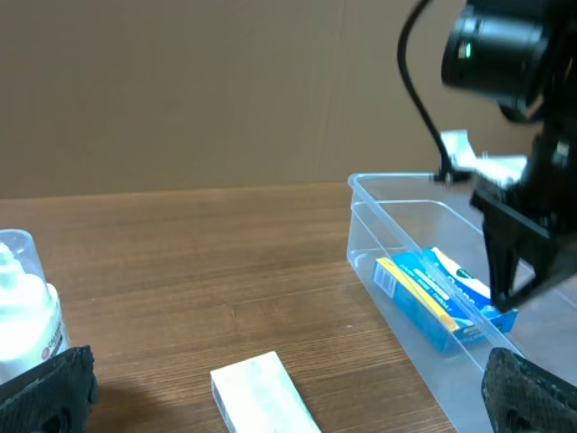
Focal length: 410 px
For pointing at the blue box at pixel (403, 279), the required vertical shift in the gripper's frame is down.
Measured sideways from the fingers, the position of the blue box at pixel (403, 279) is 9.4 centimeters right.
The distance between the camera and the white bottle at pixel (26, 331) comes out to 20.9 centimeters.
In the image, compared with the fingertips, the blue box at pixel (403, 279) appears higher.
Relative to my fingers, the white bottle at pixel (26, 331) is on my left.
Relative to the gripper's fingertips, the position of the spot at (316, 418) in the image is lower.
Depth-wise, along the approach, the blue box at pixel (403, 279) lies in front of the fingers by 21.5 centimeters.
